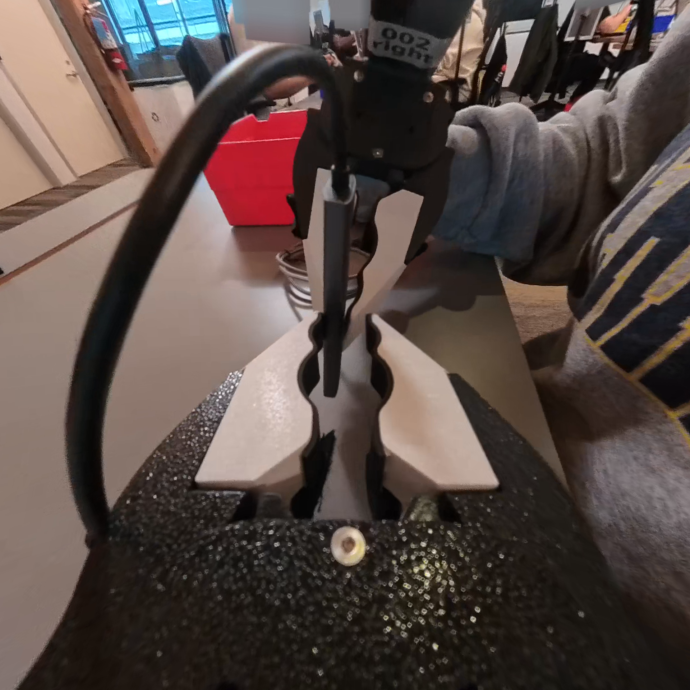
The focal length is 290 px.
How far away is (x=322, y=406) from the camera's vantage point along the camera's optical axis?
7.85 inches

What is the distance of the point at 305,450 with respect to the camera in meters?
0.070

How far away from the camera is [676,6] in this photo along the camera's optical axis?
2264 millimetres

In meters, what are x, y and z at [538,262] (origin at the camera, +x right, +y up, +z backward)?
(0.192, 0.082, -0.288)

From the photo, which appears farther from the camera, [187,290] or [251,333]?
[187,290]

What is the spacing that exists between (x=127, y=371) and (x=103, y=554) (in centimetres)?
23.0

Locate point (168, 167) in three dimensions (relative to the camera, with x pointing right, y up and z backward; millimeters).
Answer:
(-27, 27, -44)

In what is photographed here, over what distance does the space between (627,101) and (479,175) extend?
0.115m

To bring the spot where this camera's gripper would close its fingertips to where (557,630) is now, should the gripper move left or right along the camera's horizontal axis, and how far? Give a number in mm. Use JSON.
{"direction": "right", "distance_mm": 30}

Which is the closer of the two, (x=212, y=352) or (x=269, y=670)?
(x=269, y=670)

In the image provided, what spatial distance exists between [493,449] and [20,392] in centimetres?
33.5

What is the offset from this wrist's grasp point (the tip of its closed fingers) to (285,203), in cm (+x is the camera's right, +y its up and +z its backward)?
(-7.8, 17.0, -23.0)

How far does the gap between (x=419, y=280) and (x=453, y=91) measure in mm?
3028

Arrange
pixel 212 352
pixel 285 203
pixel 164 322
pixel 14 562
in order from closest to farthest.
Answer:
pixel 14 562, pixel 212 352, pixel 164 322, pixel 285 203

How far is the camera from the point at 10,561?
0.149 meters

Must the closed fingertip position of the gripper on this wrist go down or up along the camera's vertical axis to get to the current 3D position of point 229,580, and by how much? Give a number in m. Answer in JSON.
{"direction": "down", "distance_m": 0.053}

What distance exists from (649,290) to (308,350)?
0.172 metres

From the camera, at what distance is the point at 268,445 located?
0.233 feet

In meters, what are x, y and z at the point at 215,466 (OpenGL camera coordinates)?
(-0.029, -0.028, -0.066)

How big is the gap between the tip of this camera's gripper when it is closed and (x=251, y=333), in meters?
0.135

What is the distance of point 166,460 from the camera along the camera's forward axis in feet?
0.220

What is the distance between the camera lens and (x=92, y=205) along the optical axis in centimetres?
54.8

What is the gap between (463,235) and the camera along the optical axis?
278 millimetres

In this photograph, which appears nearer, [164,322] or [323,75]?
[323,75]

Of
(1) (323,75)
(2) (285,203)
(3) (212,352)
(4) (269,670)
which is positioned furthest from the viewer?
(2) (285,203)

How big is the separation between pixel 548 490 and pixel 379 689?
4.8cm

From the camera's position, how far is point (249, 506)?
2.48 inches
